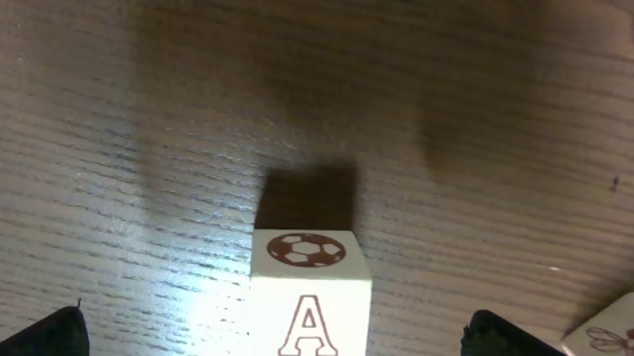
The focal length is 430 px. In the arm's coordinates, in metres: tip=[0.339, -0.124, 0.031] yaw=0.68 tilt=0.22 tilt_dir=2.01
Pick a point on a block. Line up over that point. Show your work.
Block: pixel (309, 279)
Where the gripper would land: (270, 308)
Gap right in the picture ~ 0.010 m
Gap up in the picture ~ 0.007 m
Picture right, in the arm's axes = (cos(yaw), sin(yaw)) = (cos(0.68), sin(0.68)) = (0.778, 0.629)
Picture up, in the arm's axes = (-sin(yaw), cos(yaw)) = (-0.629, 0.778)
Move = gap right * picture right + gap up * picture up = 0.010 * (0.778, 0.629) + 0.007 * (-0.629, 0.778) = (0.003, 0.012) m
Goal = tip + move = (0.339, -0.124) + (0.003, 0.012) = (0.342, -0.112) m
Length of the move = sqrt(0.003**2 + 0.012**2) = 0.012 m
Lined up already (within 0.02 m)? 0.012 < 0.02, so yes
